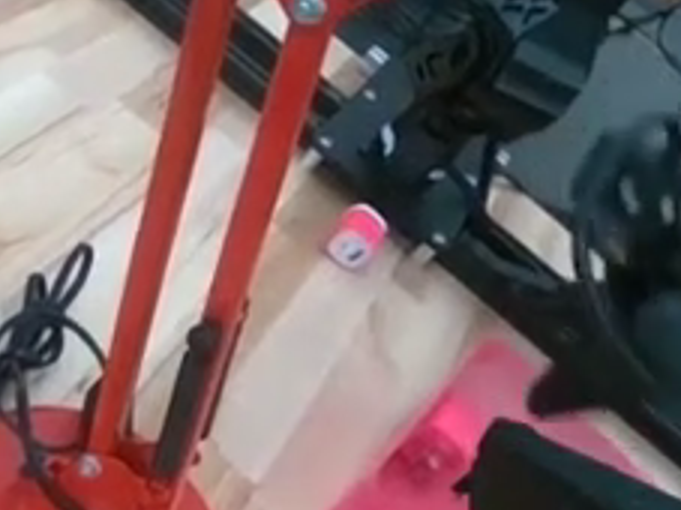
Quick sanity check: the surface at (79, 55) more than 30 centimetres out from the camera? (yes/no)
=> Yes.
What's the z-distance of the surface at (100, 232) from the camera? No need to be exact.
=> 56 centimetres.
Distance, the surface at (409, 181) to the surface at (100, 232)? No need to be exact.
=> 27 centimetres.
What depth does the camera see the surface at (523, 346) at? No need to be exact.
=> 75 centimetres.
